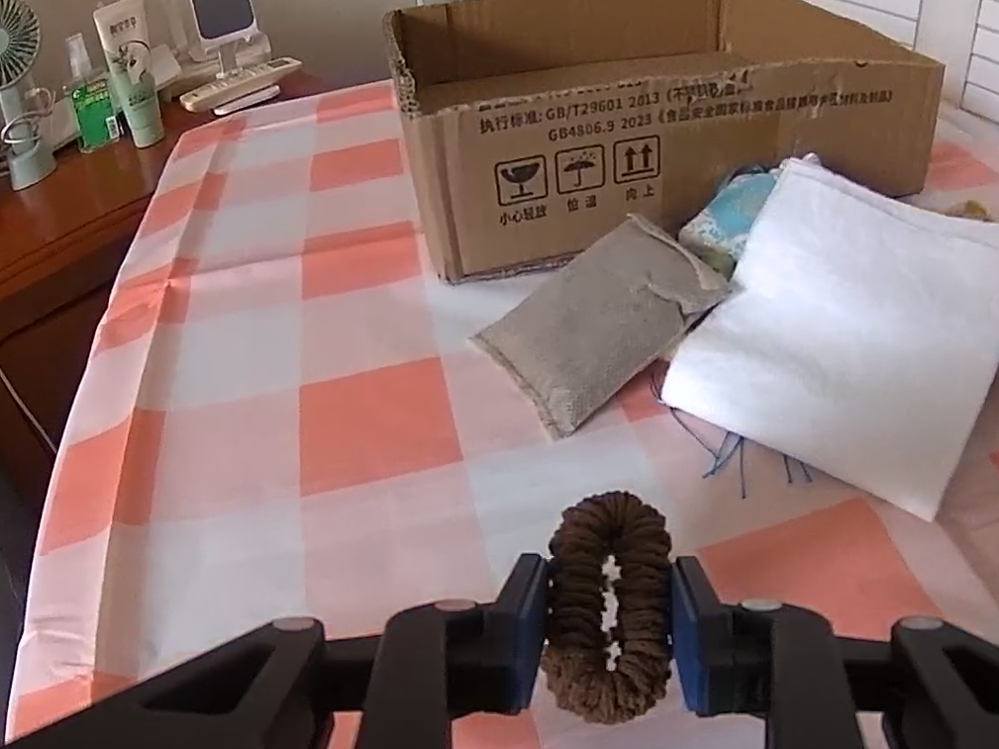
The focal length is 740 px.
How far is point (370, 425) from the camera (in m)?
0.248
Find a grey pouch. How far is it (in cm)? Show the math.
Pixel: (599, 338)
Opposite edges: (519, 387), (687, 249)
Span in pixels = sqrt((687 - 519)^2 + (387 - 249)^2) = 217 px
Physical span ≈ 7.8 cm
Distance = focal length * physical span / span in pixels = 740 * 7.8 / 217 = 26.6 cm
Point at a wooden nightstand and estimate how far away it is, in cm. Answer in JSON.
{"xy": [25, 246], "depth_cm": 47.8}
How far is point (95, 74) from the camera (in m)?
0.576
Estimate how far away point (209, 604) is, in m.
0.192
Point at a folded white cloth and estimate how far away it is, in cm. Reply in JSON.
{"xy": [855, 364], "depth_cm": 21.6}
